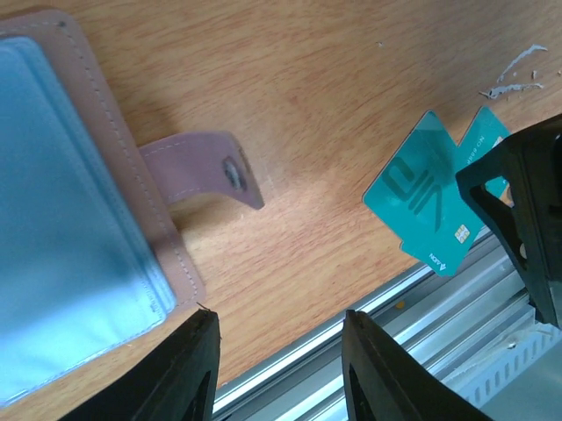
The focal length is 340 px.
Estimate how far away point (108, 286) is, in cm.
11.0
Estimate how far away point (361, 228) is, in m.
0.164
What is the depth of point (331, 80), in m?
0.132
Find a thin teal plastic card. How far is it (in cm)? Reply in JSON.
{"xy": [414, 196], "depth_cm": 17.2}
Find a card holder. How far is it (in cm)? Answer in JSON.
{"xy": [97, 267], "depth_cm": 10.7}
